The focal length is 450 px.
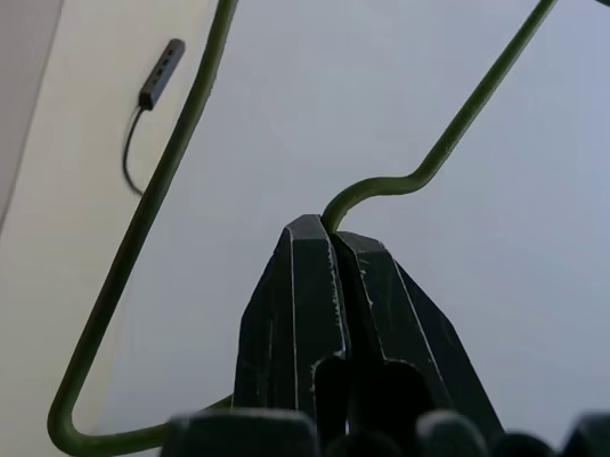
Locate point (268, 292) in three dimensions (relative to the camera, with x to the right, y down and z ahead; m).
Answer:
(-0.006, 0.010, 0.072)

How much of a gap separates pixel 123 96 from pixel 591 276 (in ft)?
2.13

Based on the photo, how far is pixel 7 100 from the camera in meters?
0.26

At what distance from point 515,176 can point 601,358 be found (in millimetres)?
287

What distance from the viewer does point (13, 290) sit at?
1.091 feet

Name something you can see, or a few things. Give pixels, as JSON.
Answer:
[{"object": "olive wire", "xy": [444, 151]}]

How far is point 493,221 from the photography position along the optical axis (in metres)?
0.62

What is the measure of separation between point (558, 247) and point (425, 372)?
0.67 meters

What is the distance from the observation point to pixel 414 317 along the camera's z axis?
6.7 cm

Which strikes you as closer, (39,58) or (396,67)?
(39,58)

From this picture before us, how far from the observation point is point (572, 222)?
62.9 cm

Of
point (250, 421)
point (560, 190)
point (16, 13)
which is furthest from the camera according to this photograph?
point (560, 190)

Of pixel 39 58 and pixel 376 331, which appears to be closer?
pixel 376 331

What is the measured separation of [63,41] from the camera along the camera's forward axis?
29.3 cm

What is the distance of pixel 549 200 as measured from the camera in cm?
62.5

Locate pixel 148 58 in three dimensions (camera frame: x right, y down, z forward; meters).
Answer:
(-0.166, -0.181, 0.468)

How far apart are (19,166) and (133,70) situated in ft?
0.61

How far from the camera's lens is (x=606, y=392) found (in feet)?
2.13
